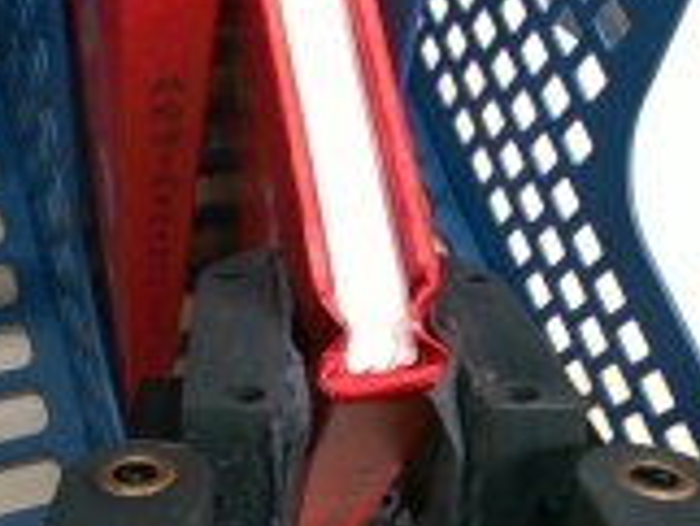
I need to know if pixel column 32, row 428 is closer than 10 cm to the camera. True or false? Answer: False
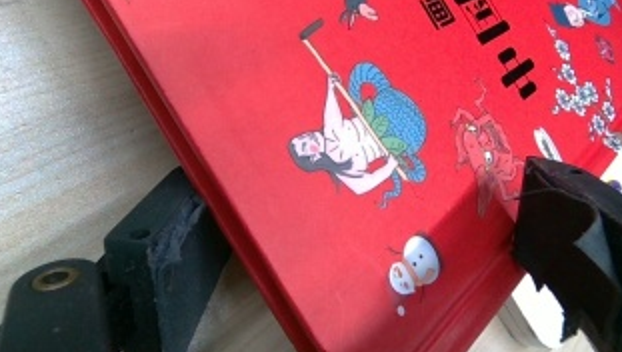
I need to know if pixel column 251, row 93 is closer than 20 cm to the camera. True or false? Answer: True
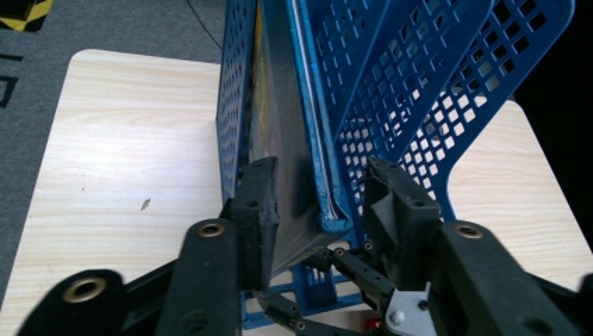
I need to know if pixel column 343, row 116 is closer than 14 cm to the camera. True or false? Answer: False
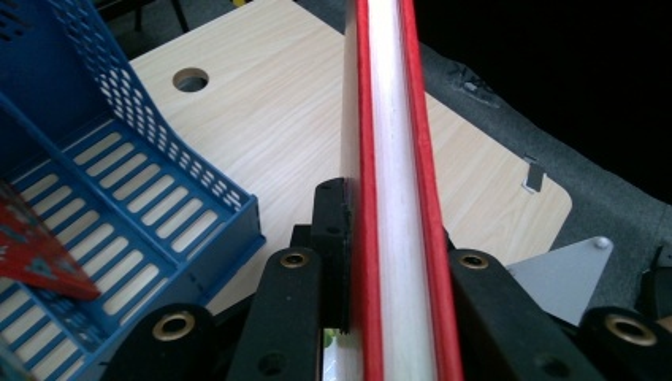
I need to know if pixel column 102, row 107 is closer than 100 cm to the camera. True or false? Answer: True
